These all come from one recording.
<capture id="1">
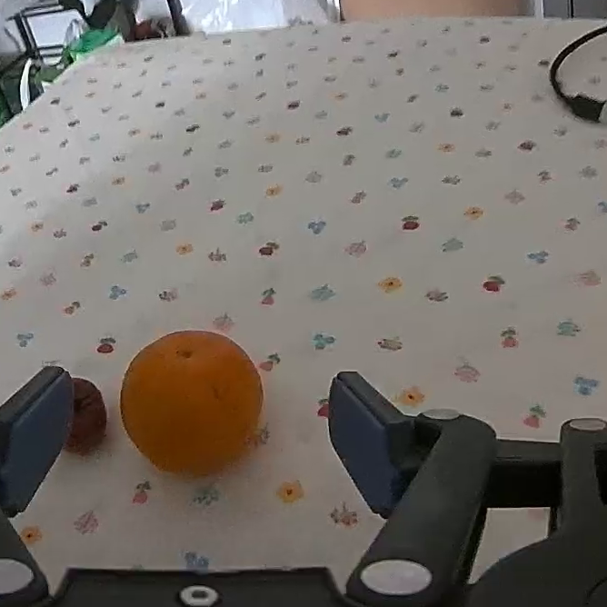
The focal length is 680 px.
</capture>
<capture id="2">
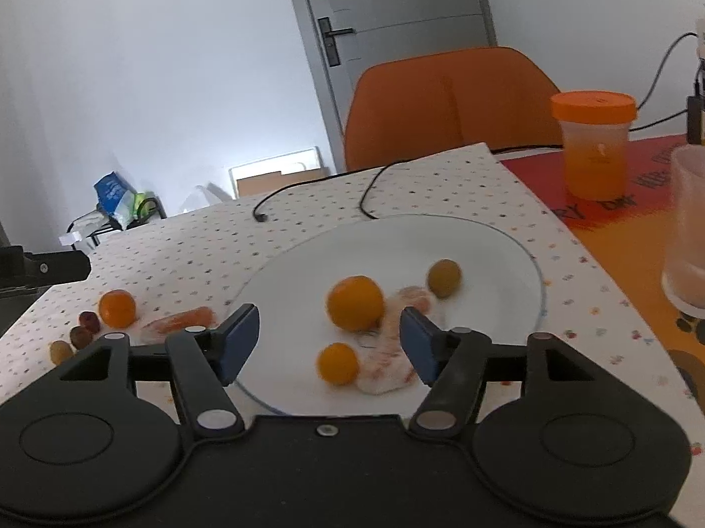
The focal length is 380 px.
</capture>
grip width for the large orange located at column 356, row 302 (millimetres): 39
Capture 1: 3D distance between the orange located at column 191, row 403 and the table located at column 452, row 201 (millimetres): 145
